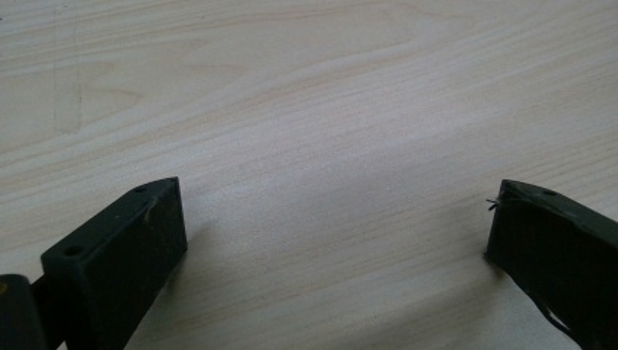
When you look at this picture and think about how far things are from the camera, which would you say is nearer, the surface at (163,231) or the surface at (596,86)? the surface at (163,231)
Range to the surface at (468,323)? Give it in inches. 4.0 inches
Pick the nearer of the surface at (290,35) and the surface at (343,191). the surface at (343,191)
